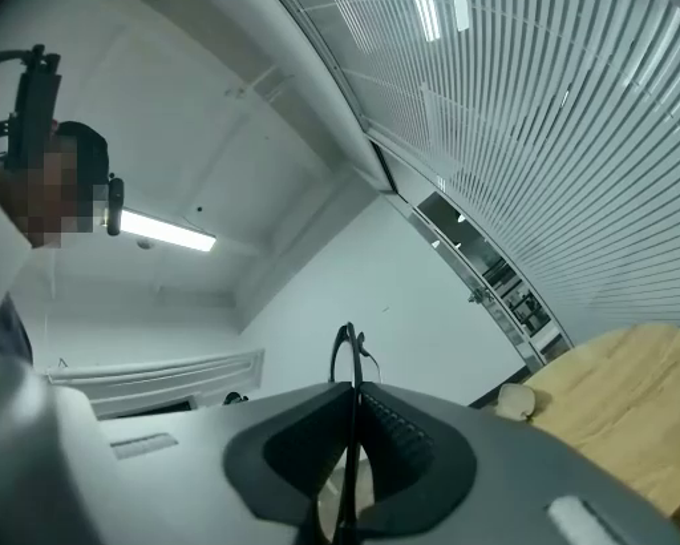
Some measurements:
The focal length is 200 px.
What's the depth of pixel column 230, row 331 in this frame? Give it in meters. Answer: 2.88
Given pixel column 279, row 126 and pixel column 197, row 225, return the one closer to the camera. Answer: pixel column 279, row 126
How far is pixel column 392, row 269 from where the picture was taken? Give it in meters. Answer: 2.05
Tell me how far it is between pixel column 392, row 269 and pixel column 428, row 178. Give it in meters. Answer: 1.12
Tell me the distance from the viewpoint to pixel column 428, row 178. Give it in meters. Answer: 1.07
